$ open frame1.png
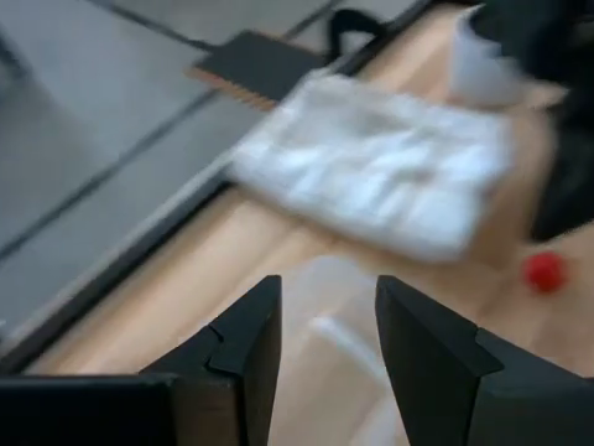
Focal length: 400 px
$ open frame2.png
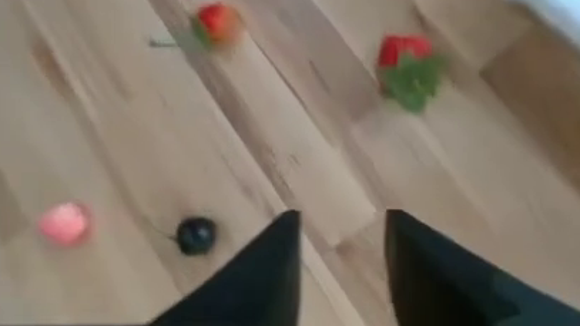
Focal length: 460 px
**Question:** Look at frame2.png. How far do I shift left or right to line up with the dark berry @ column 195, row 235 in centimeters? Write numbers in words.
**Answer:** Eight centimetres left

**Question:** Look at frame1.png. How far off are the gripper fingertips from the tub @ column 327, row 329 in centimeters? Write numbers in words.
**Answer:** Twenty-four centimetres

